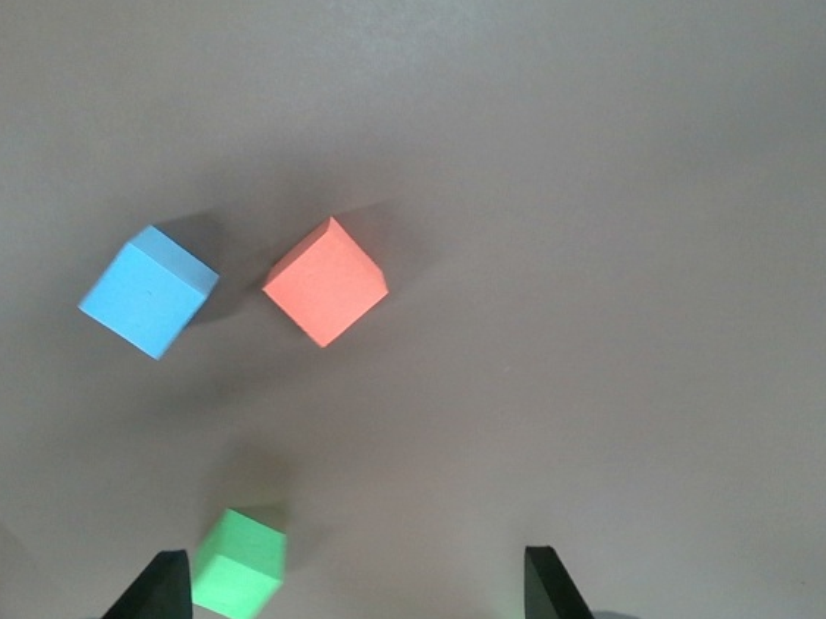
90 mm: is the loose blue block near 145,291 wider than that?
no
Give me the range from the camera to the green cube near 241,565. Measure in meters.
About 0.480 m from the camera.
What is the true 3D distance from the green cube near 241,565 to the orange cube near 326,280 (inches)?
That's roughly 10.3 in.
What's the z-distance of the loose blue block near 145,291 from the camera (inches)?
It's about 14.9 in away.
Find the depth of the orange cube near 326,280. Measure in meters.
It's 0.389 m away.
